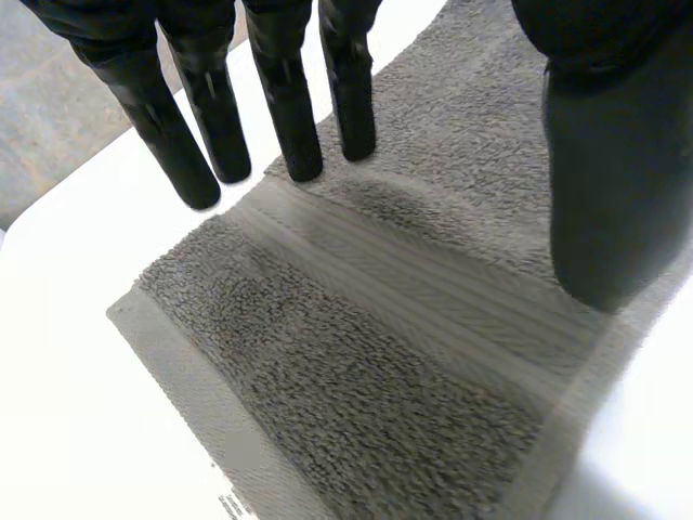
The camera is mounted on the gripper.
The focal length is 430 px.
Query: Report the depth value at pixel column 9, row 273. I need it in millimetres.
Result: 449 millimetres
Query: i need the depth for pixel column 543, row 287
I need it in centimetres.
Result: 12.9 centimetres
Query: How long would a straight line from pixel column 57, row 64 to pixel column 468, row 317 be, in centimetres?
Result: 65.8 centimetres
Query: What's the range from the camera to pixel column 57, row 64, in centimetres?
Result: 55.5 centimetres
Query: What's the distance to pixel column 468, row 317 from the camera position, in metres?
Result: 0.131 metres
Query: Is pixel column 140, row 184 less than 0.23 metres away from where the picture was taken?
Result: no
